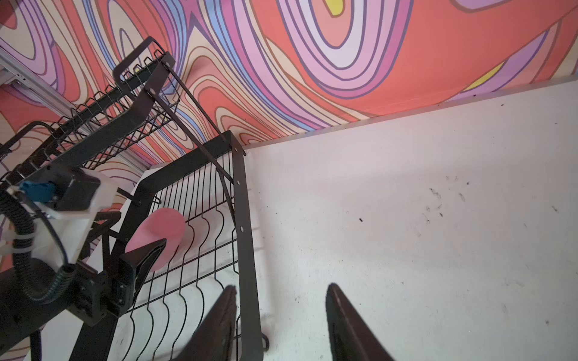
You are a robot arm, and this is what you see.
From the fingertips, the distance to the dish rack at (199, 184) comes to 43.2 cm.
Relative to my fingers, the opaque pink tumbler is on my left.
Along where the gripper points, the separation between its tips and the opaque pink tumbler is 21.6 cm.
